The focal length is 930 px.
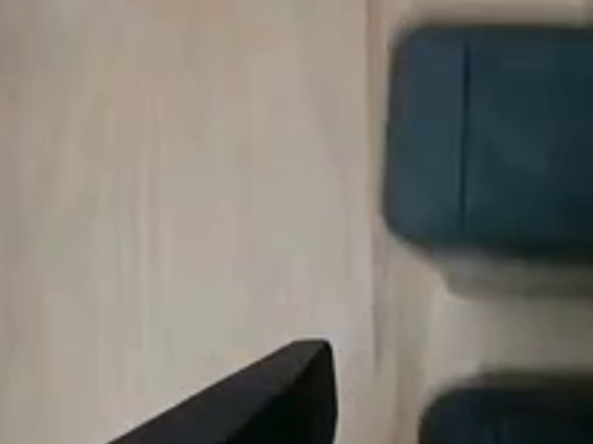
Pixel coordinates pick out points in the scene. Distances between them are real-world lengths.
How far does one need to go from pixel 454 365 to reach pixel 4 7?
128mm

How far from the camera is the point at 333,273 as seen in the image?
198 mm

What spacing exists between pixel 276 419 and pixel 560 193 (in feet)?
0.142

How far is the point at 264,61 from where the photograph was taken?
20.8 centimetres

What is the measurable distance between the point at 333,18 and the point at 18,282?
0.088 metres

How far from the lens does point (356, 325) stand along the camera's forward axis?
0.195m

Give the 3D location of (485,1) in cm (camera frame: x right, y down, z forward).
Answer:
(4.1, -4.8, 19.7)

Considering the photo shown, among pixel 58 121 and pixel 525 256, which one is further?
pixel 58 121

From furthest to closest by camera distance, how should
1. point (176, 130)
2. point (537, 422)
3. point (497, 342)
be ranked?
point (176, 130) > point (497, 342) > point (537, 422)

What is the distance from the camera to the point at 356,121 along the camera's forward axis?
0.659ft

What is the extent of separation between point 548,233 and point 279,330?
99 mm

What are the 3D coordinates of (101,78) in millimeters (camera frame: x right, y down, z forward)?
(-41, -31, 217)

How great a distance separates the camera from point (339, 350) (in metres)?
0.195

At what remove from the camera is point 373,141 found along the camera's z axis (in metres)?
0.199

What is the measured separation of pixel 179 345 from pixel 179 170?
0.122 ft

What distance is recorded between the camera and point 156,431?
0.292ft

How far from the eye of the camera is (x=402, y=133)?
11.5 cm

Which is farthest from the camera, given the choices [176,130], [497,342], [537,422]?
[176,130]

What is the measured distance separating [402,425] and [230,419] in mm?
108

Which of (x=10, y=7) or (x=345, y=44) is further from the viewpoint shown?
(x=10, y=7)

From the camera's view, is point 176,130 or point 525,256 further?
point 176,130

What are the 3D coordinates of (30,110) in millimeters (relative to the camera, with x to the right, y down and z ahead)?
(-56, -24, 220)

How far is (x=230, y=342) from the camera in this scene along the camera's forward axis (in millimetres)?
201
